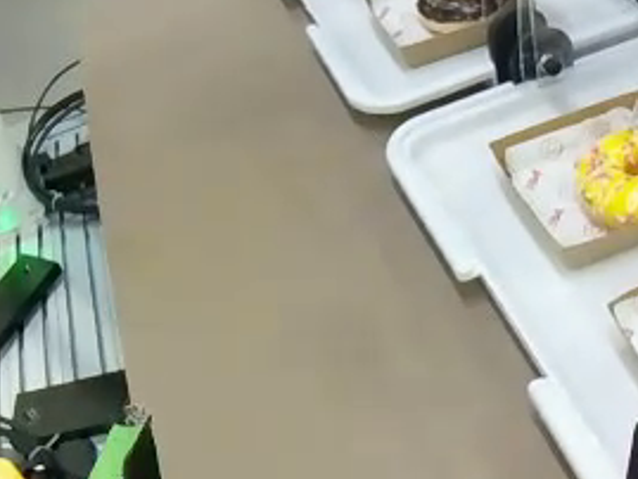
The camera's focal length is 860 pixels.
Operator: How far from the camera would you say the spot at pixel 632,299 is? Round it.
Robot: 50 cm
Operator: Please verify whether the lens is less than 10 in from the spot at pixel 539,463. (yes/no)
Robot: no
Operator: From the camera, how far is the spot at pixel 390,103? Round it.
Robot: 72 cm
